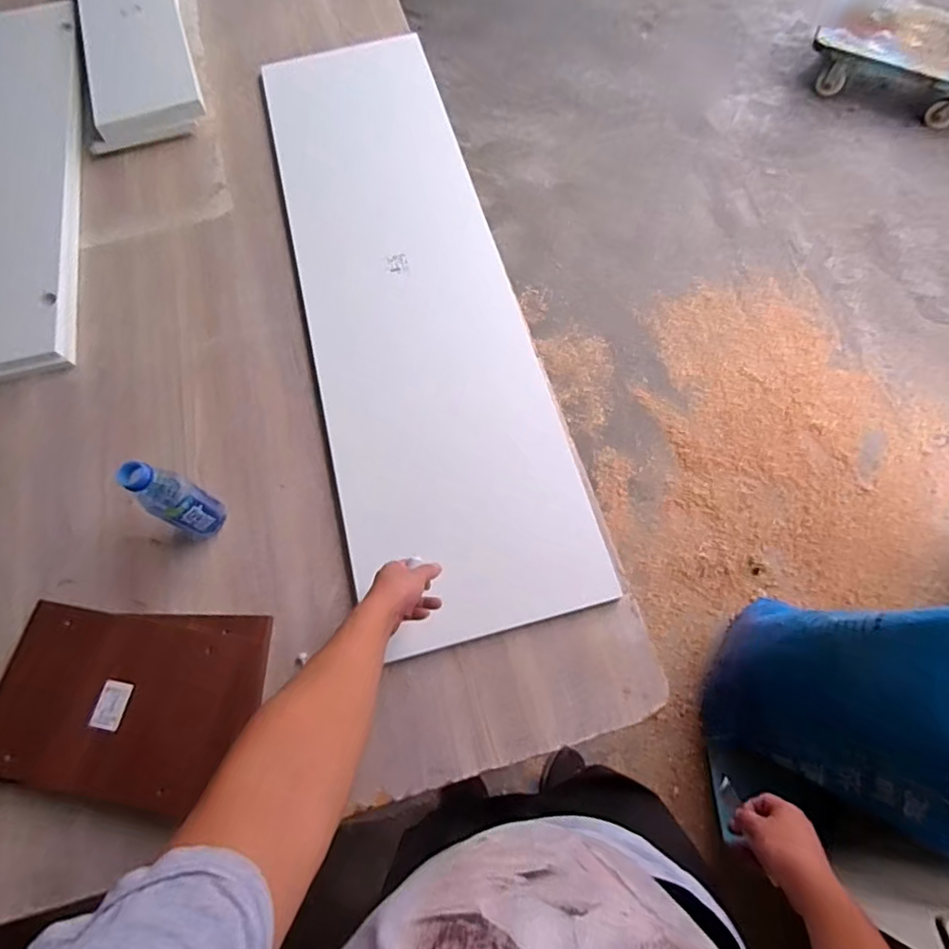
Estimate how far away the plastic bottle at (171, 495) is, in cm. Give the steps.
Edge pixels: (118, 469), (222, 528)
Actual span ≈ 17.7 cm
Span in the image = √((222 - 118)² + (528 - 469)²) = 120 px
Focal length ≈ 540 px
Distance from the camera = focal length × actual span / span in the image = 540 × 17.7 / 120 = 79.7 cm
